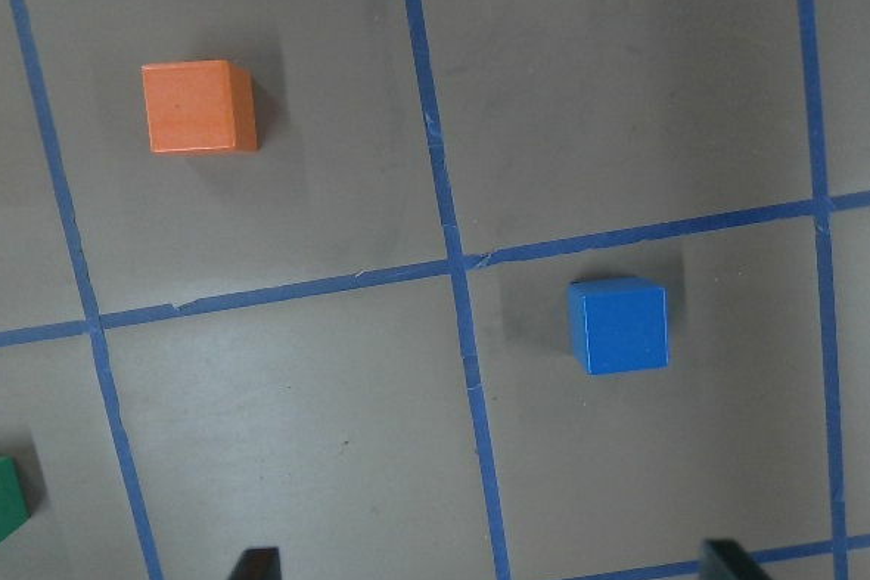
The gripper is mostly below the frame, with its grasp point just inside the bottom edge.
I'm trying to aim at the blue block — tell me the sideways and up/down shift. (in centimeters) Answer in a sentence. Move 9.4 cm right and 2.8 cm up to align with the blue block.
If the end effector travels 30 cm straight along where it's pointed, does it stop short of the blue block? Nope.
